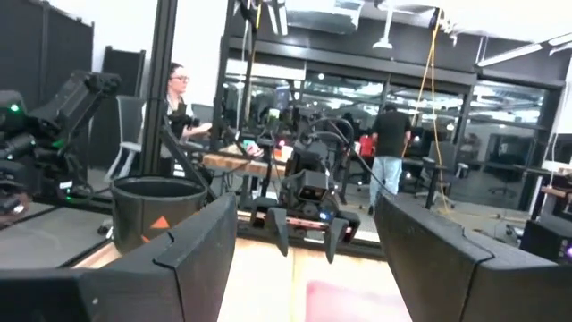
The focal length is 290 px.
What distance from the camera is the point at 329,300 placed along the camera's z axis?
427 mm

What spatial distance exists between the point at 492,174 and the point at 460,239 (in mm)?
5852

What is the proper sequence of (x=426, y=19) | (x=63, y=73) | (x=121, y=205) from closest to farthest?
(x=121, y=205)
(x=63, y=73)
(x=426, y=19)

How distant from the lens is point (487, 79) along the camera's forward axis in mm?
4579

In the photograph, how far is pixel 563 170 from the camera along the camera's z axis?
3.150 m

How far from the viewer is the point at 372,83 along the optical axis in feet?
15.089

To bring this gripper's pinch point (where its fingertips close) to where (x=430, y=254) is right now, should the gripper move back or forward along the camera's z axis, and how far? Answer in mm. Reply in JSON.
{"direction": "back", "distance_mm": 31}

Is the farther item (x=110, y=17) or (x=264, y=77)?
(x=264, y=77)

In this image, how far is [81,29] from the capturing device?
10.013ft

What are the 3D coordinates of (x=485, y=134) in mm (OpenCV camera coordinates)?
(3305, -383, 4726)

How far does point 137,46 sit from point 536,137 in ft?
20.226

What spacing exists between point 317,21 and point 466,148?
3.175 metres

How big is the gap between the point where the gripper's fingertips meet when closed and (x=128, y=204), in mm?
459

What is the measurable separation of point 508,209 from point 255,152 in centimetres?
504.2

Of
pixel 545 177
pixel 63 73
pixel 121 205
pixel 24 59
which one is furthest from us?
pixel 545 177

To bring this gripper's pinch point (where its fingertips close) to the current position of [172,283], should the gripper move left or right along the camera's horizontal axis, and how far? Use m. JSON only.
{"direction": "left", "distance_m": 0.033}

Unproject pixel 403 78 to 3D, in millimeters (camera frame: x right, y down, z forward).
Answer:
(1873, -1253, 4552)

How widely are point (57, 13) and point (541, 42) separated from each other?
5.030 metres

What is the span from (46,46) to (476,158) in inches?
231.20

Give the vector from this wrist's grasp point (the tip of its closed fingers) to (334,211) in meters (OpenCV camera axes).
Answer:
(0.077, 0.074, 0.397)

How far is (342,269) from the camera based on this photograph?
2.028 ft

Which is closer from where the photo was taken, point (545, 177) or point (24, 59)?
point (24, 59)

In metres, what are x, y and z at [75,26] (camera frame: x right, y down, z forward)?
(-2.144, -1.350, 2.952)

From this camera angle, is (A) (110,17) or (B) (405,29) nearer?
(A) (110,17)

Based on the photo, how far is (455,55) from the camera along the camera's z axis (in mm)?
4436

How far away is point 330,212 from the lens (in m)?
0.507

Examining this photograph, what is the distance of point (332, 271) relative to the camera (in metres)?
0.607
